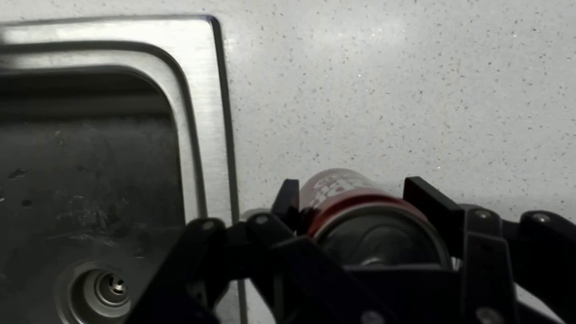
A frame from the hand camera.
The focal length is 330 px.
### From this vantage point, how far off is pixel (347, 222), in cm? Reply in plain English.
In this image, the depth of pixel (347, 222) is roughly 11.8cm.

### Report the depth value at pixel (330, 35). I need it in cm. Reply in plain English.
Pixel (330, 35) lies at roughly 28.7cm from the camera.

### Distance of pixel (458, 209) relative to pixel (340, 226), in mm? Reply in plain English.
The 3D distance between pixel (340, 226) and pixel (458, 209) comes to 46mm.

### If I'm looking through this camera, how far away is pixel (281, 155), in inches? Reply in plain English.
In camera coordinates, pixel (281, 155) has a depth of 11.7in.

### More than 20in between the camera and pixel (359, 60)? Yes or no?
No

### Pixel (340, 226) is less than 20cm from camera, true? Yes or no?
Yes

